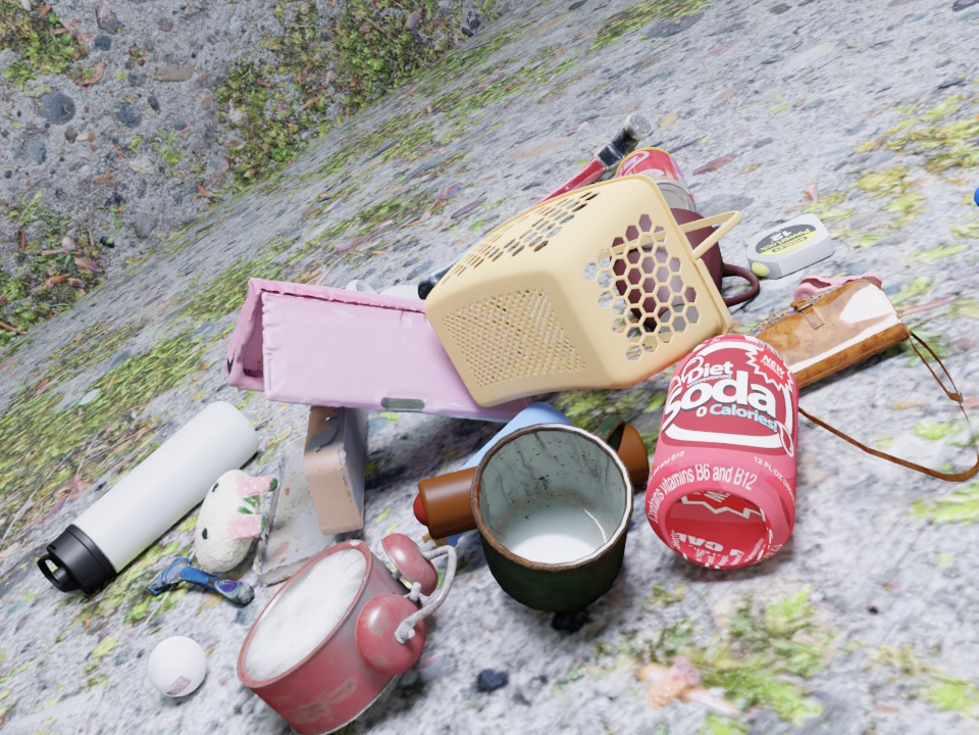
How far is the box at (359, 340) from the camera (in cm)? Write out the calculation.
Edges: (227, 363), (528, 400)
Real size across the line of sight ≈ 23.2 cm
Apparent size = sqrt((528 - 227)^2 + (400 - 363)^2) = 303 px
Focal length ≈ 940 px
Depth = focal length * real size / apparent size = 940 * 23.2 / 303 = 72.0 cm
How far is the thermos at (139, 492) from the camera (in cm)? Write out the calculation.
Edges: (53, 584), (246, 416)
Real size across the line of sight ≈ 25.2 cm
Apparent size = sqrt((246 - 53)^2 + (584 - 416)^2) = 256 px
Depth = focal length * real size / apparent size = 940 * 25.2 / 256 = 92.5 cm
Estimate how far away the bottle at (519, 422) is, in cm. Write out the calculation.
Edges: (565, 415), (447, 539)
Real size across the line of sight ≈ 11.8 cm
Apparent size = sqrt((565 - 447)^2 + (539 - 415)^2) = 171 px
Depth = focal length * real size / apparent size = 940 * 11.8 / 171 = 64.9 cm
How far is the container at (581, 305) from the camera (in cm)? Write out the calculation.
Edges: (453, 367), (738, 213)
Real size across the line of sight ≈ 23.1 cm
Apparent size = sqrt((738 - 453)^2 + (367 - 213)^2) = 324 px
Depth = focal length * real size / apparent size = 940 * 23.1 / 324 = 67.0 cm
